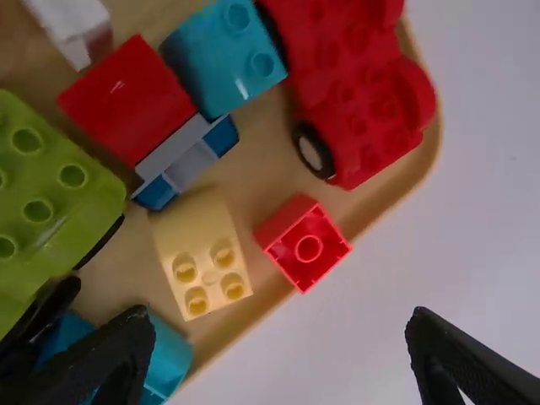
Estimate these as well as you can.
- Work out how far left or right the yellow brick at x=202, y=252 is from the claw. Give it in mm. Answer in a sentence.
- To line the gripper up with the yellow brick at x=202, y=252, it needs to move 31 mm to the left.
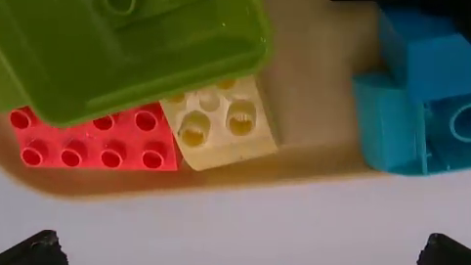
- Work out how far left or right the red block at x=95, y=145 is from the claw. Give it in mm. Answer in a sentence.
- To line the gripper up with the red block at x=95, y=145, it needs to move 56 mm to the left.
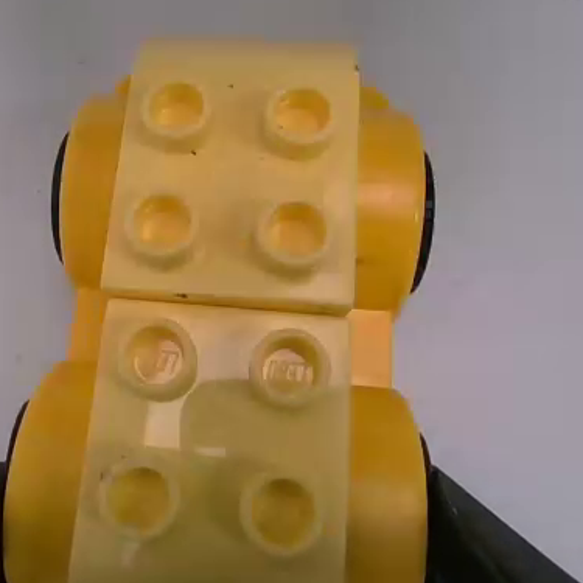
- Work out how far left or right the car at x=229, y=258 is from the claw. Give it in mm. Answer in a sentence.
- To line the gripper up with the car at x=229, y=258, it needs to move 3 mm to the right.
